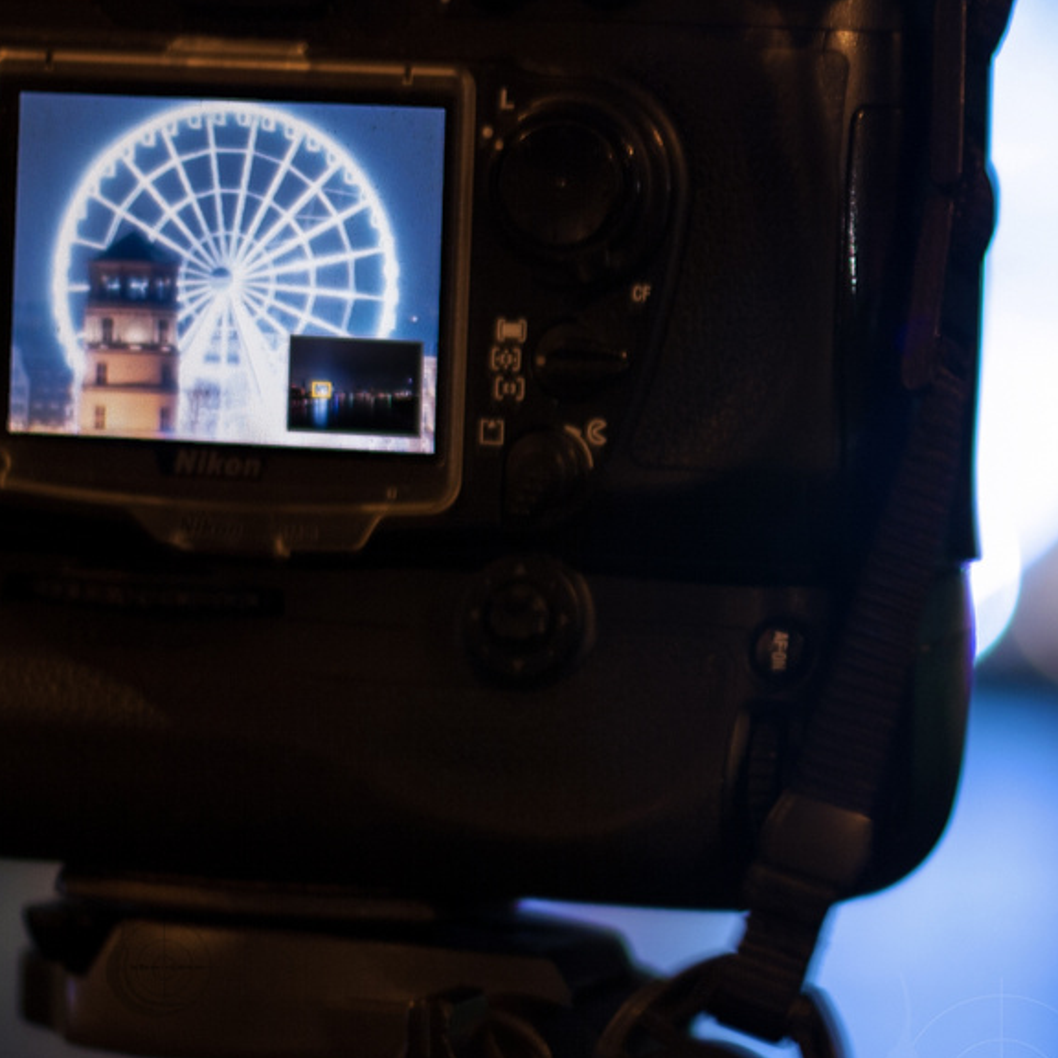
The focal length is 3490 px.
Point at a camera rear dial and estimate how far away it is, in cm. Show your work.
Pixel: (577, 184)
Edges: (526, 112), (630, 258)
Size in the image = sqrt((630 - 526)**2 + (258 - 112)**2) = 179 px
Actual size ~ 2.5 cm
Depth = focal length * actual size / size in the image = 3490 * 2.5 / 179 = 48.7 cm
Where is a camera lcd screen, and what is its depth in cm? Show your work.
Pixel: (228, 270)
Edges: (8, 256), (443, 287)
Size in the image = sqrt((443 - 8)**2 + (287 - 256)**2) = 436 px
Actual size ~ 6.1 cm
Depth = focal length * actual size / size in the image = 3490 * 6.1 / 436 = 48.8 cm
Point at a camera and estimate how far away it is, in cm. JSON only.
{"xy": [401, 335], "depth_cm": 48.5}
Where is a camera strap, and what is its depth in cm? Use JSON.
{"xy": [910, 513], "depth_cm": 48.1}
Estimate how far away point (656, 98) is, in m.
0.48
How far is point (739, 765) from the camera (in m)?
0.48
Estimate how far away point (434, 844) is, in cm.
48.0
